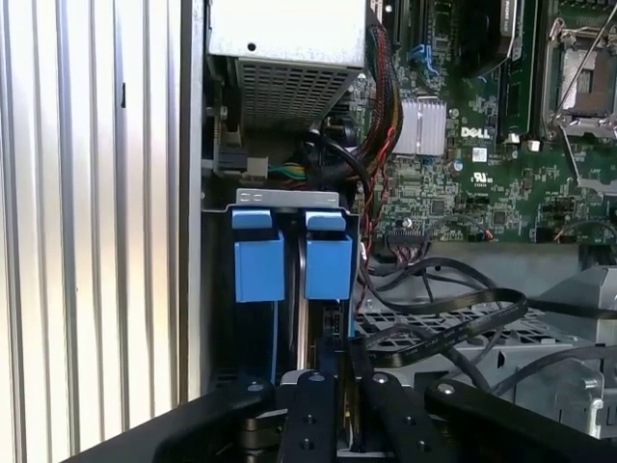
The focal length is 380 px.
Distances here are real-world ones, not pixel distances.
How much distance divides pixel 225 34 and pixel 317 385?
129mm

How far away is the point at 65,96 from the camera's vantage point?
27.9 cm

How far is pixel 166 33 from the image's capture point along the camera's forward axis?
28.9cm

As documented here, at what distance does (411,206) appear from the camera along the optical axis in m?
0.316

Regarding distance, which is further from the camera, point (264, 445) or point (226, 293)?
point (226, 293)

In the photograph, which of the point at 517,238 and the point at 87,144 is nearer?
the point at 87,144

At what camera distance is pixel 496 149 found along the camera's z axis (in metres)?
0.323

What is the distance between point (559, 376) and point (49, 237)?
35.5 cm

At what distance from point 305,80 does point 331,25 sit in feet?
0.090

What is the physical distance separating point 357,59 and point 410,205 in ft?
0.589

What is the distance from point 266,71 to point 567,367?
223 millimetres

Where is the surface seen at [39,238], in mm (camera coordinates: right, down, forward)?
(-201, 2, 282)

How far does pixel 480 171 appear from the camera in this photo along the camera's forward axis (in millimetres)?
323

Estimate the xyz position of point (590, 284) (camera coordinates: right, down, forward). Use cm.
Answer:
(19.9, 3.3, 26.6)

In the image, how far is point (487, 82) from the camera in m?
0.315

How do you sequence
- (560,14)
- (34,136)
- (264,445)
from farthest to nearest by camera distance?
(560,14) → (34,136) → (264,445)

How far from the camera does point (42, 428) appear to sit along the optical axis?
0.962ft

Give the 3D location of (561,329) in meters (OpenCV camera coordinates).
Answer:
(0.189, 0.069, 0.281)

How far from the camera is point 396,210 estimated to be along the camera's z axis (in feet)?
1.030

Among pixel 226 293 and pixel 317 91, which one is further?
pixel 226 293

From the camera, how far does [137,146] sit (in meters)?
0.291

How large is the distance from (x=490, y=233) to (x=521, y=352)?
0.334 ft

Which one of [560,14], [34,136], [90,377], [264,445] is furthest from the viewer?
[560,14]
